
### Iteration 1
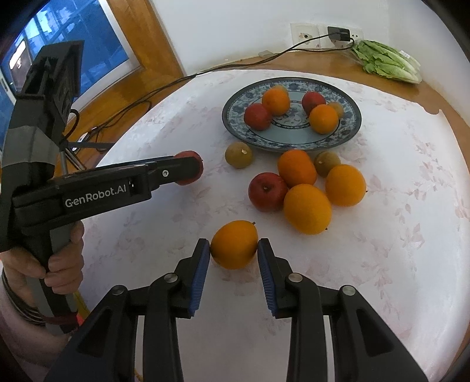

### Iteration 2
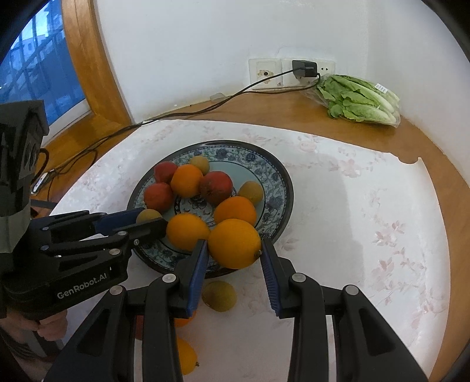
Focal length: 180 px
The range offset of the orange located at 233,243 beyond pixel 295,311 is 4.3 cm.
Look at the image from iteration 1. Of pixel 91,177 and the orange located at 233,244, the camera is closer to pixel 91,177.
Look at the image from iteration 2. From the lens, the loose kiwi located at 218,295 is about 11.2 cm away.
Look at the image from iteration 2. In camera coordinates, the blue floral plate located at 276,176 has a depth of 18.6 cm.
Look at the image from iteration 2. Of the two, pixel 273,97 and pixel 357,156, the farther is pixel 273,97.
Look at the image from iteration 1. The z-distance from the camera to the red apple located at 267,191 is 13.2 cm.
